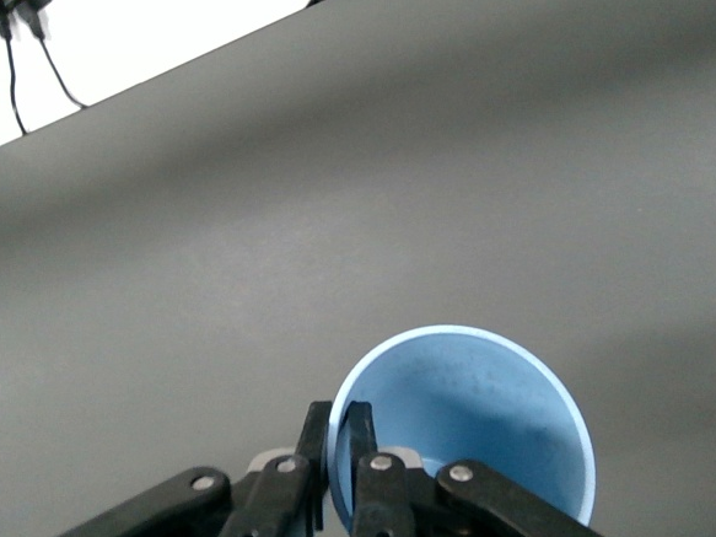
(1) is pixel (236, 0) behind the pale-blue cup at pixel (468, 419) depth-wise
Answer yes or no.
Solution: yes
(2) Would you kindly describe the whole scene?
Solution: A black gripper reaches in from the bottom of the view, with its fingers on either side of the wall of a light-blue cup whose open end is visible. Behind it is a smooth, plain grey surface with soft shadows. In the top-left corner, dark cables stand out against a bright white area.
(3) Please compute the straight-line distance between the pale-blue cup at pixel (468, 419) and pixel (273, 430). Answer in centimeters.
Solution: 38.9 centimetres
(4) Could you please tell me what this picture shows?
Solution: A black two-fingered gripper is holding a light-blue cup by its rim over a plain grey surface.
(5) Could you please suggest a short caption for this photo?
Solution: Gripper holding a light-blue cup
